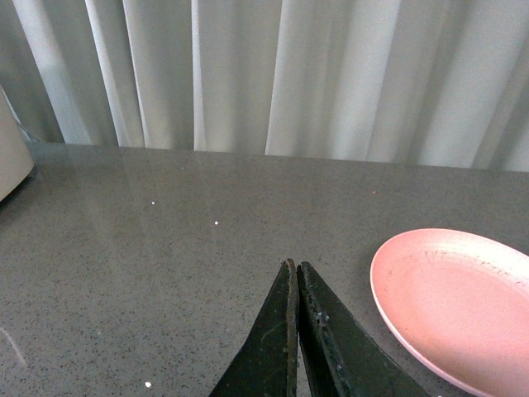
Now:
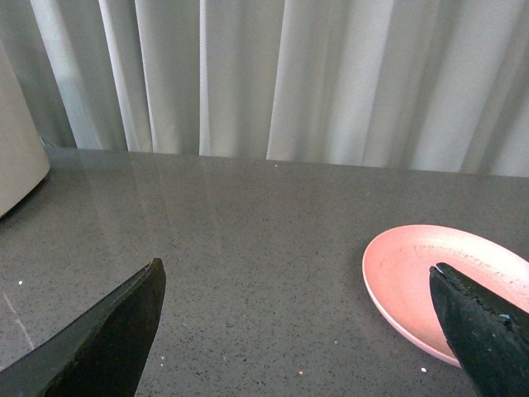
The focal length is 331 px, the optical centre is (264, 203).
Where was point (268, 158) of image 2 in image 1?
[267, 153]
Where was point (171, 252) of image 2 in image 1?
[161, 260]
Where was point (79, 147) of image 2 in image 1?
[66, 141]
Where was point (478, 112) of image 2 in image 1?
[493, 104]
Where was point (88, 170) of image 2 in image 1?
[76, 167]
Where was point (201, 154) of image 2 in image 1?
[195, 149]
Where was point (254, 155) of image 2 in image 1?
[252, 150]
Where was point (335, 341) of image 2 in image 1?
hidden
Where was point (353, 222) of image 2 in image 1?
[358, 225]
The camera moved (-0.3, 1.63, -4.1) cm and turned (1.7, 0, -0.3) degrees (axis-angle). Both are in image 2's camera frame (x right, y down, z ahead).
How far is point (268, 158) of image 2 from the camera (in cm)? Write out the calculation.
In image 1: (267, 153)
Lens distortion: small
Without the rotation = (267, 153) rotated by (-1.7, 0, 0.3) degrees = (267, 163)
Shift in y = 163 - 158 = 5 px, too small to triangulate
Depth ≈ 75.7 cm
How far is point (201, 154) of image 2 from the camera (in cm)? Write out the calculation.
In image 1: (195, 149)
Lens distortion: small
Without the rotation = (195, 149) rotated by (-1.7, 0, 0.3) degrees = (196, 159)
Shift in x = 196 - 201 = -5 px, too small to triangulate
Depth ≈ 76.8 cm
